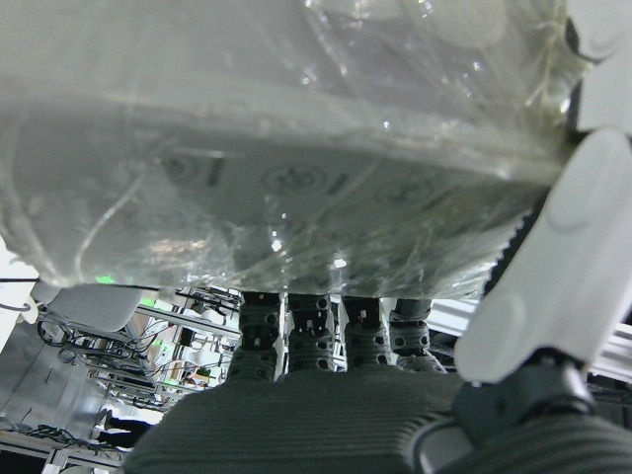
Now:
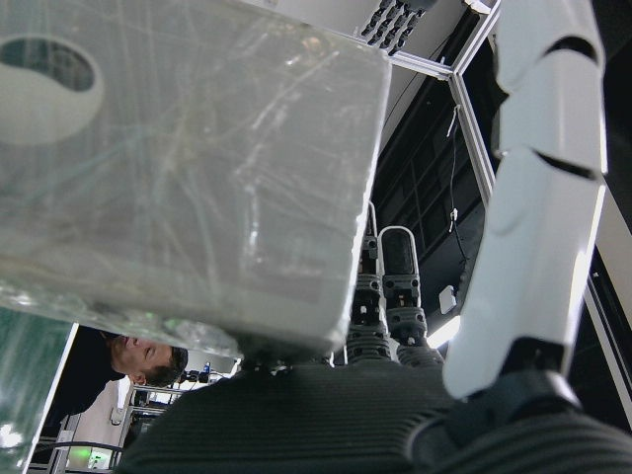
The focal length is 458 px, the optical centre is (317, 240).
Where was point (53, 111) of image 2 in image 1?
out of view
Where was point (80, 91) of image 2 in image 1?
out of view
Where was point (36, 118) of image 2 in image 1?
out of view
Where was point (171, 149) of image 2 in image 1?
out of view
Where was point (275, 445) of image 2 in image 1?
on the gripper
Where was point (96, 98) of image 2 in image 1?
out of view
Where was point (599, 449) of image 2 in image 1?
on the gripper
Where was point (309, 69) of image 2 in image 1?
out of view
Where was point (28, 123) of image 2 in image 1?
out of view
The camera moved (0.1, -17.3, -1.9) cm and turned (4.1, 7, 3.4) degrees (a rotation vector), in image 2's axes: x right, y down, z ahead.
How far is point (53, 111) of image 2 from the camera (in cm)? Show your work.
In image 1: out of view, so can't triangulate
Depth by eye ~ 9.1 cm
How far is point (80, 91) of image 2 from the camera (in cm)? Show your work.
In image 1: out of view, so can't triangulate
Depth by eye ~ 9.2 cm
